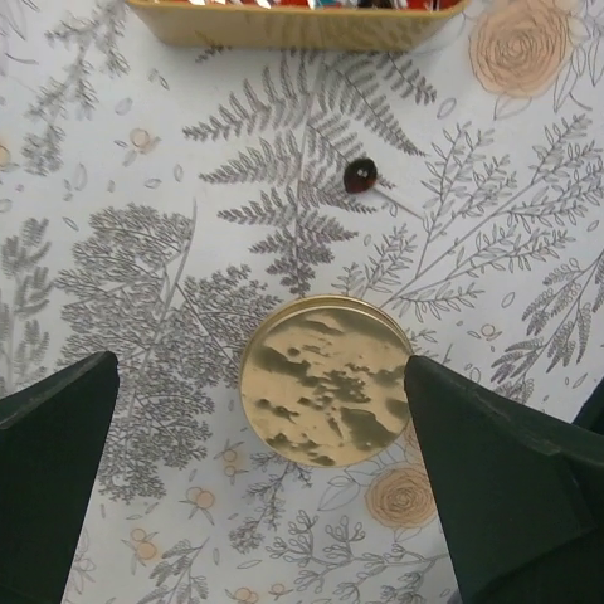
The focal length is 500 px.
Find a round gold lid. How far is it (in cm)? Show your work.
Pixel: (321, 376)
Opposite edges: (322, 466), (328, 296)
Span in pixels = √((328 - 322)² + (466 - 296)²) = 170 px
Real span ≈ 8.3 cm
Distance from the camera = focal length × real span / span in pixels = 500 × 8.3 / 170 = 24.4 cm
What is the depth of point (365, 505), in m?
0.258
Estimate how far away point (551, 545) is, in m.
0.075
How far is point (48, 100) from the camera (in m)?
0.207
